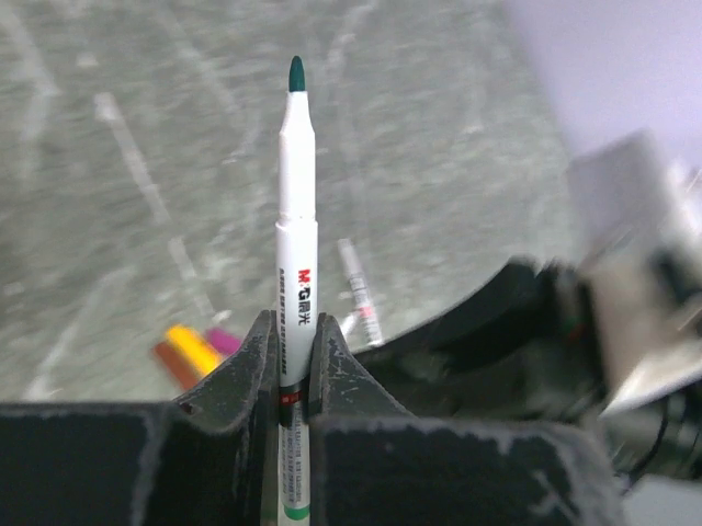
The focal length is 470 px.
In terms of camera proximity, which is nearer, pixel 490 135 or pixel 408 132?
pixel 408 132

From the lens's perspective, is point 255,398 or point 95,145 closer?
point 255,398

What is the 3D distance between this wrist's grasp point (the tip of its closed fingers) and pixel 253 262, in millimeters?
222

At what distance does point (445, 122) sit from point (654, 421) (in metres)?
0.426

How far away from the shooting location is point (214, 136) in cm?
36.6

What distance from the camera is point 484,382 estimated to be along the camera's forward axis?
0.621ft

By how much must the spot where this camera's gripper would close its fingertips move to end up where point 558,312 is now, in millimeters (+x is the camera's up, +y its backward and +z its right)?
(0, -34, 93)

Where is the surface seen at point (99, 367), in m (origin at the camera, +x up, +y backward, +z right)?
(-0.064, -0.280, -0.155)

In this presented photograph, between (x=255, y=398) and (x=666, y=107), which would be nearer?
(x=255, y=398)

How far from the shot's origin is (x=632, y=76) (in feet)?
2.212

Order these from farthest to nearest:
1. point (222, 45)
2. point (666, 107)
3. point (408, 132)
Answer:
1. point (666, 107)
2. point (408, 132)
3. point (222, 45)

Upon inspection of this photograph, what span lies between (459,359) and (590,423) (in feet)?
0.178

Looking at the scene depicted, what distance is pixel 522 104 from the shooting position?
67.4cm

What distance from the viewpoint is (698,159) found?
0.658 metres

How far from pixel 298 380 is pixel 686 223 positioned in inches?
4.63

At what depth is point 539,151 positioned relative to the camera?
0.669m

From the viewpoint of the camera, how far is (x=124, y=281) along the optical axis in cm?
30.1

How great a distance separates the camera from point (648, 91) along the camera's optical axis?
66.8 centimetres

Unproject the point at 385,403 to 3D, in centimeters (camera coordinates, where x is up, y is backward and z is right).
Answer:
(-2.4, -8.0, 0.6)

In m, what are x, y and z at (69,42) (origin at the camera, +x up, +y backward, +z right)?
(0.152, -0.313, -0.194)

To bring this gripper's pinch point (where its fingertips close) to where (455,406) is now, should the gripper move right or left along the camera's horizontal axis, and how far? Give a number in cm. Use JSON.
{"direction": "right", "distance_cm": 5.7}

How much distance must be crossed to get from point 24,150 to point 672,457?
0.376 meters

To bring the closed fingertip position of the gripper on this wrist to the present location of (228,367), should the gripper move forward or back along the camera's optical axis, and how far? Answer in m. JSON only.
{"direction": "back", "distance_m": 0.054}

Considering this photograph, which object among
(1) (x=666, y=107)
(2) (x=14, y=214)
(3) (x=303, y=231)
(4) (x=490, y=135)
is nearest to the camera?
(3) (x=303, y=231)

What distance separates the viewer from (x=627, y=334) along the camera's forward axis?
158mm

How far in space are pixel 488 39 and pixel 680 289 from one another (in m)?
0.604

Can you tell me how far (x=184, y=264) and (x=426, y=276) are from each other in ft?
0.788
